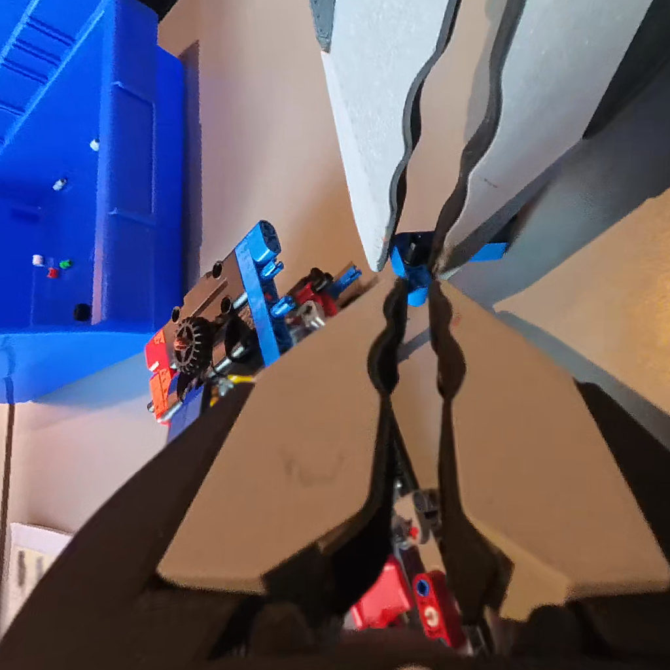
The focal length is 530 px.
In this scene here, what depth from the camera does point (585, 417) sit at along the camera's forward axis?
82 millimetres

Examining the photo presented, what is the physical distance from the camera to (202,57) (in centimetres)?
34.9

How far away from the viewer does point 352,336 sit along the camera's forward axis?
0.354 feet

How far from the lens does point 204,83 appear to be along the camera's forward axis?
34.3 cm

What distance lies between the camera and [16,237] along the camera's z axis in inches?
20.88

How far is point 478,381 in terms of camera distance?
0.09 m

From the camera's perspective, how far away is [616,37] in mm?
101

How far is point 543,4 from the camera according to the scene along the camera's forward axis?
102mm

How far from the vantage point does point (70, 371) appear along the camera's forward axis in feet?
1.27
